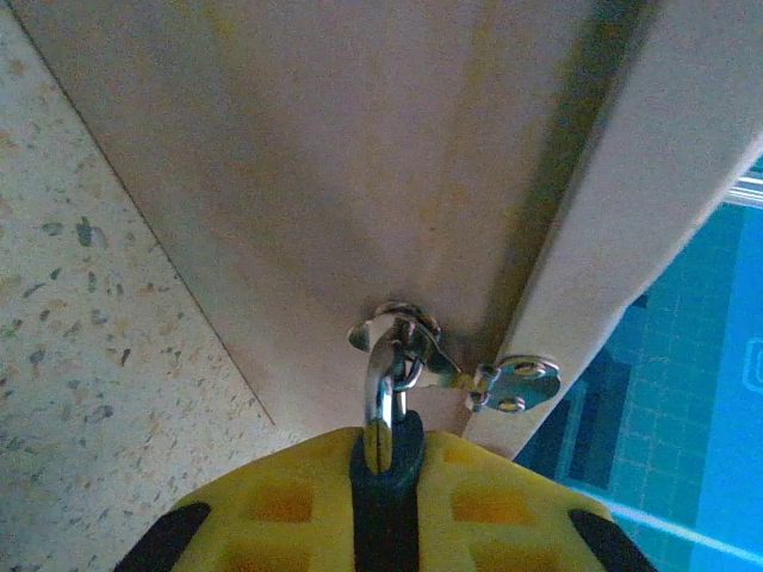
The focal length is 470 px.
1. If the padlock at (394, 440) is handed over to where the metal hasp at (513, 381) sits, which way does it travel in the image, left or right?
Right.
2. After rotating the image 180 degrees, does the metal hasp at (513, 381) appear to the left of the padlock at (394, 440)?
Yes.
